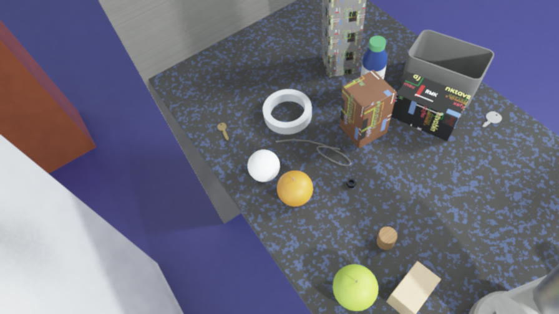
Guess how far the ball at (263,166) is from the lens.
Answer: around 717 millimeters
Using depth, how far is the point at (137,88) from the key at (492,118)?
Answer: around 1877 millimeters
Tell me the distance between the camera and the bin at (449,59).
Answer: around 846 millimeters
